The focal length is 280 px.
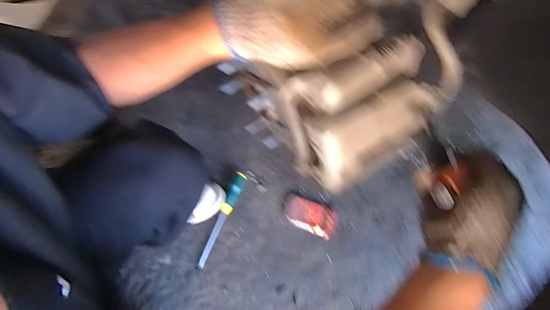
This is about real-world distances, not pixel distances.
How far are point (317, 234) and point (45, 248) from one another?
57.5cm

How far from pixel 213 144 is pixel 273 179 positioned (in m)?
0.194

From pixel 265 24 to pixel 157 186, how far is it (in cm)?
20.0

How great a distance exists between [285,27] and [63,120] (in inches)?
9.22

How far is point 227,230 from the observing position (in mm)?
722

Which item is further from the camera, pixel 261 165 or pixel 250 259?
pixel 261 165

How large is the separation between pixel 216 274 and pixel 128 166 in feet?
1.542

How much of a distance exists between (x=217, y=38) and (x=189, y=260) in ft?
1.902

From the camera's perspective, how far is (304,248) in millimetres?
709

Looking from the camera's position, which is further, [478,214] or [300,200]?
[300,200]

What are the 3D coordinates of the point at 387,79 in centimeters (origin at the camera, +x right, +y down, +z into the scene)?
(11.1, -7.4, 28.0)

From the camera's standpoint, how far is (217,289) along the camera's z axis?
668mm

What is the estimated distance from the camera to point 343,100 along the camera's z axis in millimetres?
277

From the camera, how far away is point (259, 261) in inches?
27.35

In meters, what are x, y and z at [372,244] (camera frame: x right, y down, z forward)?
(0.245, 0.225, 0.714)

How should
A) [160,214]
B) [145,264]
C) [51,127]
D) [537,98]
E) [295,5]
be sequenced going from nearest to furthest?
1. [295,5]
2. [51,127]
3. [160,214]
4. [537,98]
5. [145,264]

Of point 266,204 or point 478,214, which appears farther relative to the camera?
point 266,204

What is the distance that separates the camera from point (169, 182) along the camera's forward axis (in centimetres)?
31.4

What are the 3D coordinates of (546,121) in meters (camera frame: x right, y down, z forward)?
(0.408, -0.050, 0.429)

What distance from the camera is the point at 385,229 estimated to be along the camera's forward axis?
0.732m

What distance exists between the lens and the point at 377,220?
737 millimetres

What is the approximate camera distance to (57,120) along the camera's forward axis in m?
0.277

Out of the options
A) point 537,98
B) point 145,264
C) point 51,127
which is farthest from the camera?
point 145,264
